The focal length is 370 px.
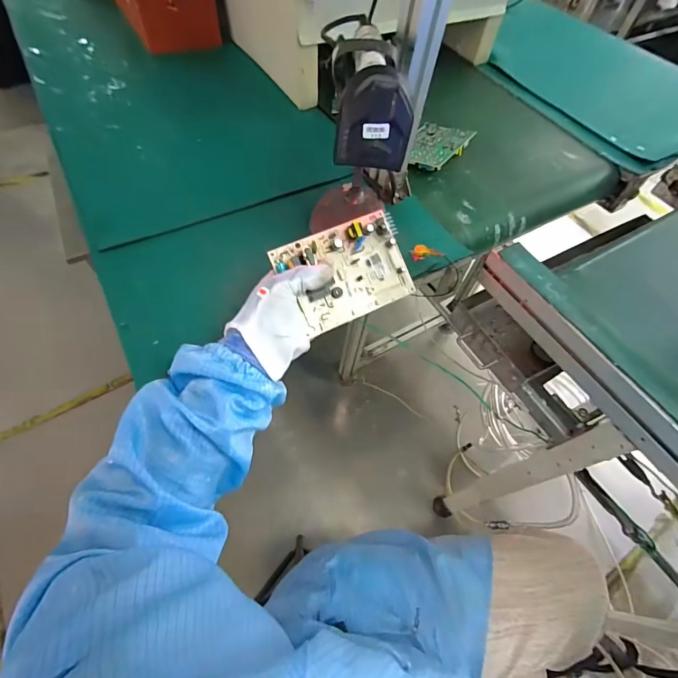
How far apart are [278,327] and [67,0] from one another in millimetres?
1107

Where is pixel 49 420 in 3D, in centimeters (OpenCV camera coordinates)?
(-88.2, 24.9, 113.3)

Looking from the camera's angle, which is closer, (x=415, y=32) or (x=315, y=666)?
(x=315, y=666)

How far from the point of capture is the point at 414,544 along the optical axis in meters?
0.529

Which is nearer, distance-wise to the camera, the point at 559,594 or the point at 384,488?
the point at 559,594

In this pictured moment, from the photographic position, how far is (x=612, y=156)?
0.677 meters

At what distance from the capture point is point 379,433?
1230 millimetres

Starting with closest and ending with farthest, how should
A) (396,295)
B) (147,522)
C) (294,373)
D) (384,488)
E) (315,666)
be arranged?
1. (315,666)
2. (147,522)
3. (396,295)
4. (384,488)
5. (294,373)

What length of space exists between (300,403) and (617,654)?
1009mm

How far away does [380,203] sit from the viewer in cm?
54.6

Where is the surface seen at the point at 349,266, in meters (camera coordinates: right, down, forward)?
(0.012, -0.079, 0.409)

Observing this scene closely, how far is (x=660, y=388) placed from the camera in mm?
404

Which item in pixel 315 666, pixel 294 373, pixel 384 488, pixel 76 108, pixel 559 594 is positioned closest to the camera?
pixel 315 666

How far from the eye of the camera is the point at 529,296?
1.578ft

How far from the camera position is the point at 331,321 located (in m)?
0.401

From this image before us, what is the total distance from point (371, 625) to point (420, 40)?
0.664 metres

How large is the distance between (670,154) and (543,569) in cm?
75.5

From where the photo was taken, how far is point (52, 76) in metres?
0.676

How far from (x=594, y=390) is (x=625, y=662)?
663mm

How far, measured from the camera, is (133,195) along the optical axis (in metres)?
0.542

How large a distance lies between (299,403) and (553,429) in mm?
940

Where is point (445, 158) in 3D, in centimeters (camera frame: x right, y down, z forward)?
(17.4, -29.5, 60.7)

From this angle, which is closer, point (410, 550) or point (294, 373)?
point (410, 550)
